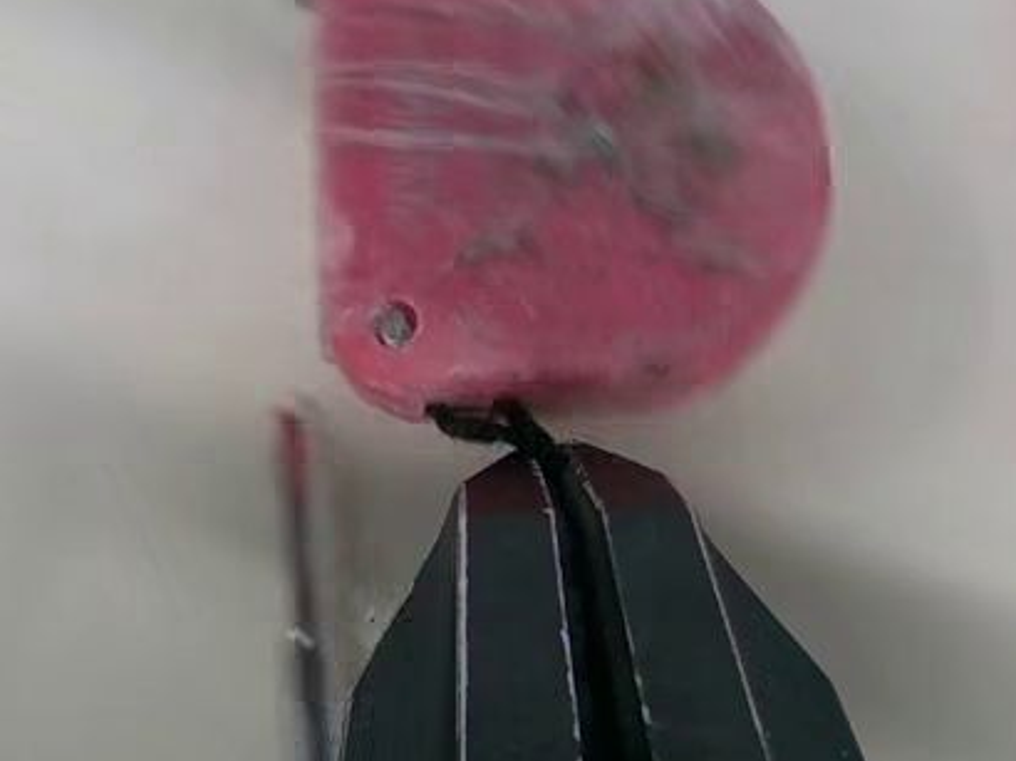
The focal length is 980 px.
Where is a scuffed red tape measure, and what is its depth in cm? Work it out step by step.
Location: (571, 140)
Edges: (320, 175), (825, 158)
Apparent size = √((825 - 320)² + (175 - 158)²) = 505 px
Real size ≈ 5.0 cm
Depth = focal length · real size / apparent size = 980 · 5.0 / 505 = 9.7 cm
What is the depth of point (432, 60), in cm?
10.0
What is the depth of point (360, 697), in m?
0.064
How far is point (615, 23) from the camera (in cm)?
10.1
